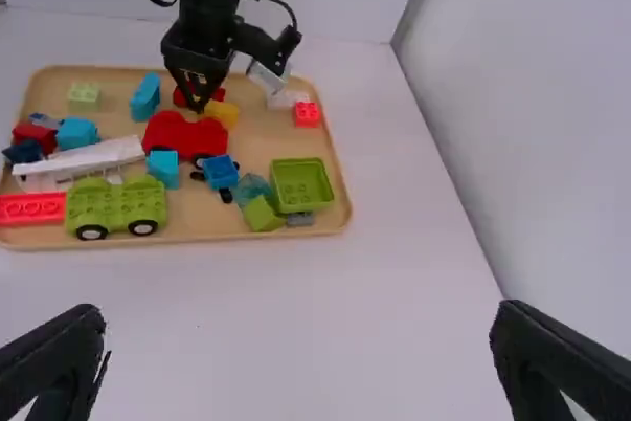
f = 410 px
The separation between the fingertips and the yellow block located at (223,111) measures 17.7 inches.
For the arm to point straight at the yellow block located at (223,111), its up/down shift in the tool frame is 3.2 inches down.
